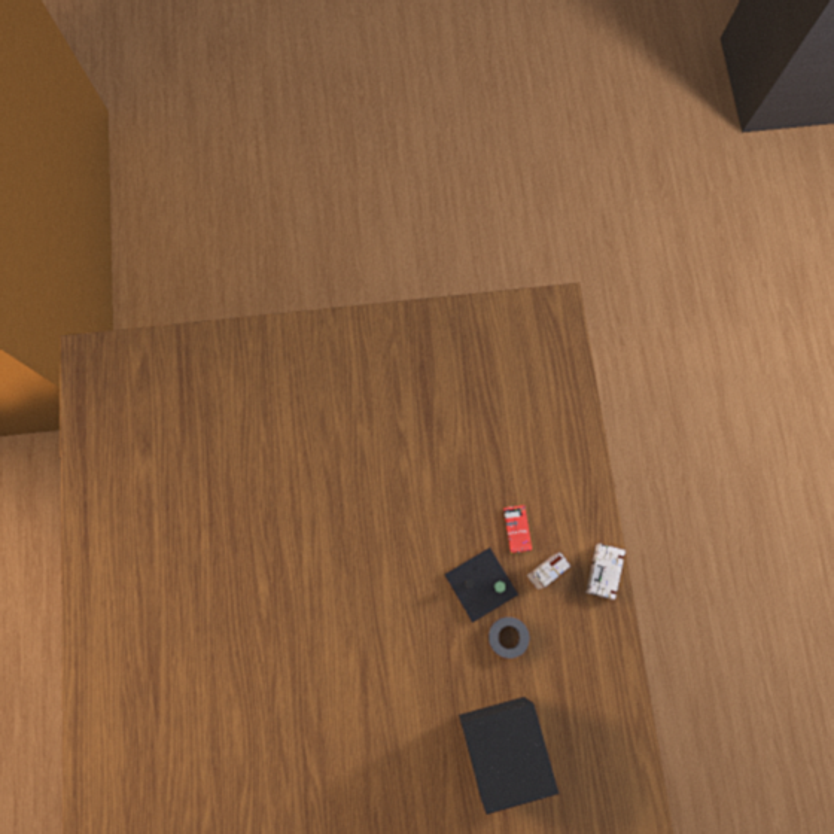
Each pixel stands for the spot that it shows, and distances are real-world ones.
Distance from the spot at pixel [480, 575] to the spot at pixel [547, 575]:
0.101 m
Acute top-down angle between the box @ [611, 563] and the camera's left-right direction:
75 deg
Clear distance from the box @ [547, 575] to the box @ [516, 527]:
0.024 m
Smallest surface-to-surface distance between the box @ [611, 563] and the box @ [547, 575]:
0.039 m
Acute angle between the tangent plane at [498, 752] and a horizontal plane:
0 deg
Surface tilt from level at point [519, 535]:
0 deg
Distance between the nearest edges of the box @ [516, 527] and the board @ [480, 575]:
0.022 m
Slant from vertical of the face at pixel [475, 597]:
90 deg
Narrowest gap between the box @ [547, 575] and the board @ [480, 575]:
0.025 m
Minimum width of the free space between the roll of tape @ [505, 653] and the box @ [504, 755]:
0.054 m
